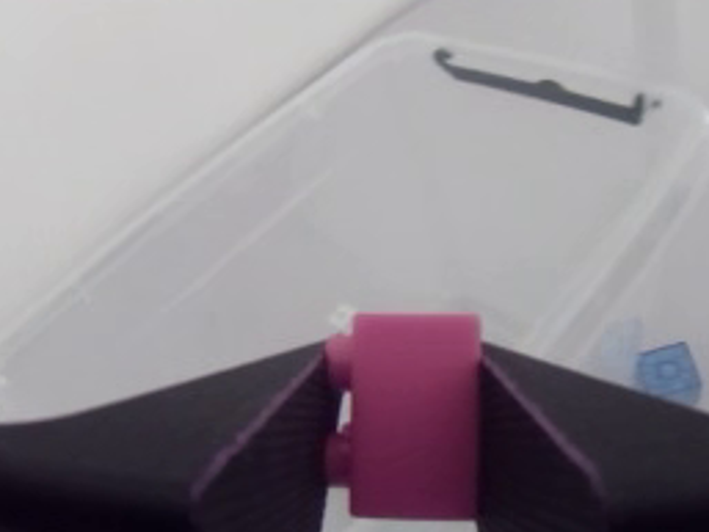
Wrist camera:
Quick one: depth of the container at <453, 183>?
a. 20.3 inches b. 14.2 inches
b
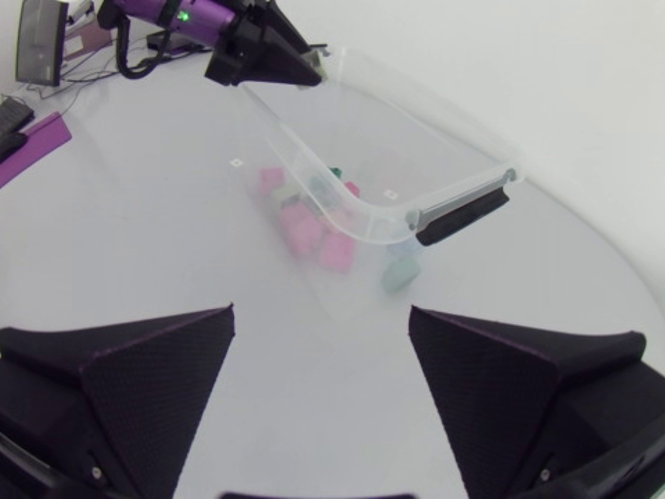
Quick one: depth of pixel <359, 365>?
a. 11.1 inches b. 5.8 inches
a
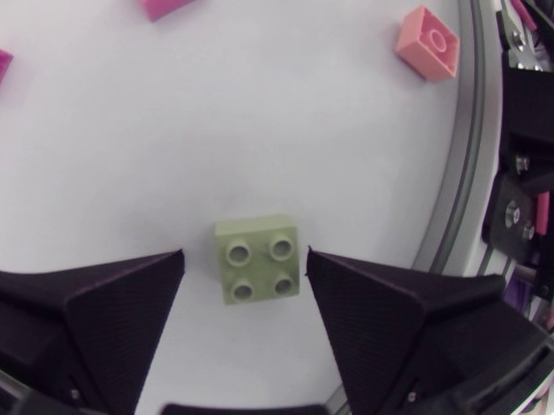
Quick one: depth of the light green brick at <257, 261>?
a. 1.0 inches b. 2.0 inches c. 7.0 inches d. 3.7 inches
d
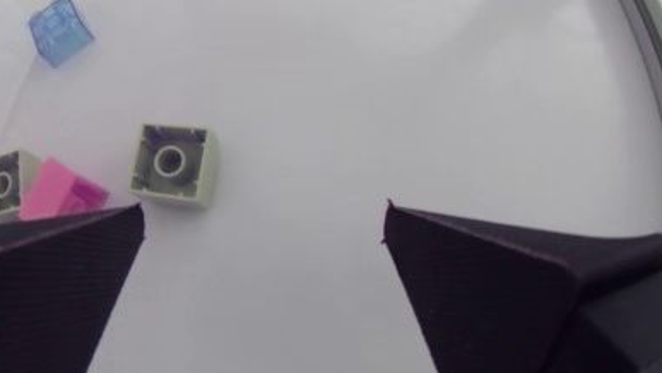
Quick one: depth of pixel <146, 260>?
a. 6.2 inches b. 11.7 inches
a
